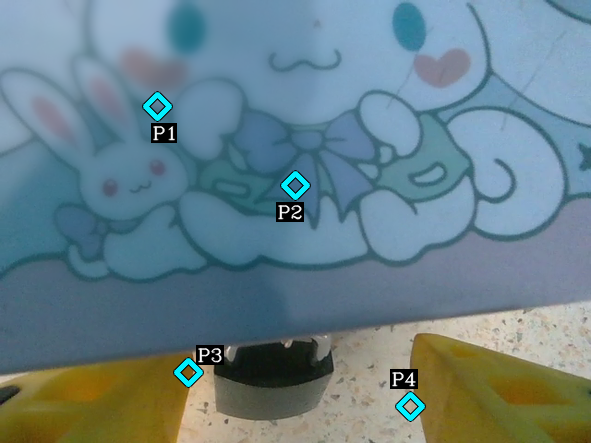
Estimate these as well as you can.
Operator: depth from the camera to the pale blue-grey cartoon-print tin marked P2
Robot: ~5.1 centimeters
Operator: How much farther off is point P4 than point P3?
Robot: ~3.2 centimeters
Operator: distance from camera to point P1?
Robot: ~5.0 centimeters
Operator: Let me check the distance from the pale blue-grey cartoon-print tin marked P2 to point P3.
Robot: ~6.4 centimeters
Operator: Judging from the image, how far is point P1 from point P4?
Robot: ~12.3 centimeters
